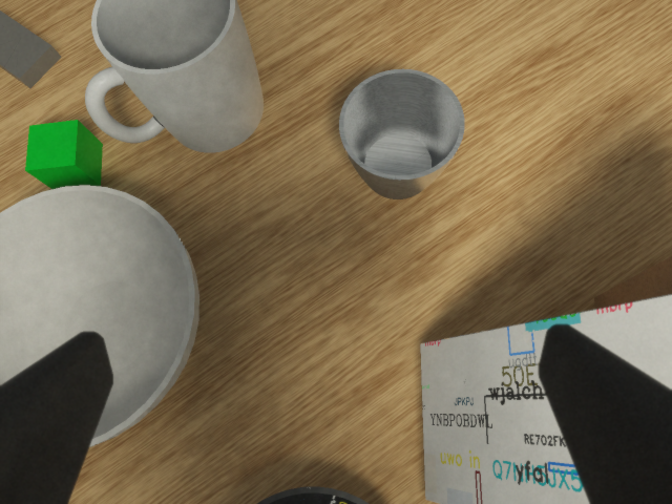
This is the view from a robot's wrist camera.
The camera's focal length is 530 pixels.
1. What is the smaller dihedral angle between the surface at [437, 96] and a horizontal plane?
82 degrees
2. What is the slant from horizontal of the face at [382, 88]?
82 degrees
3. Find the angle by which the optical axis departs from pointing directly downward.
17 degrees
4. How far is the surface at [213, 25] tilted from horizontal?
87 degrees
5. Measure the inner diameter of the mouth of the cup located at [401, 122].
2.5 inches
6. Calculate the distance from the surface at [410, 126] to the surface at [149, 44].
6.8 inches
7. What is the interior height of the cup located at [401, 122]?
2.0 inches
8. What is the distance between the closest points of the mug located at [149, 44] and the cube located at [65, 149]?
1.0 inches
